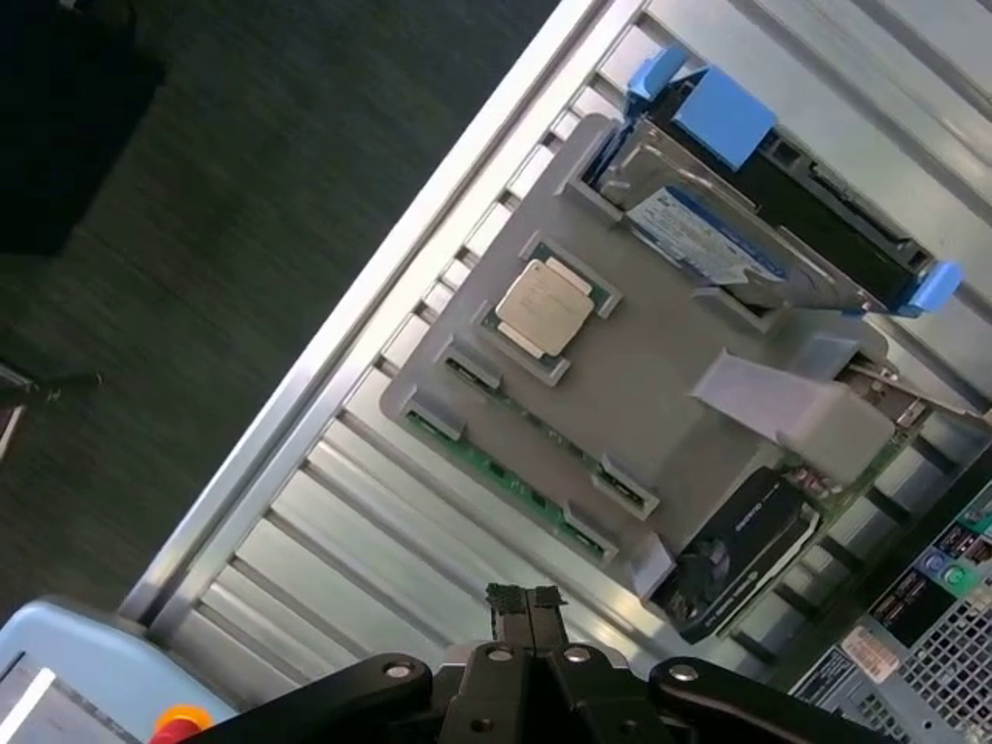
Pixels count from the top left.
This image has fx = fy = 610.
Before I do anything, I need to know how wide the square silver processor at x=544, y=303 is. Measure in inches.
1.7 in
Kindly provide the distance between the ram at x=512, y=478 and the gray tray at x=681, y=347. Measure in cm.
12.1 cm
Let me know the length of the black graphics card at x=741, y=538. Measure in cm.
9.2 cm
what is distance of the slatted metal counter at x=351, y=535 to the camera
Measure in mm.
377 mm
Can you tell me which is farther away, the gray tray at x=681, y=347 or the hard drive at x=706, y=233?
the gray tray
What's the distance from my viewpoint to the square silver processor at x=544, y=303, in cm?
33.2 cm
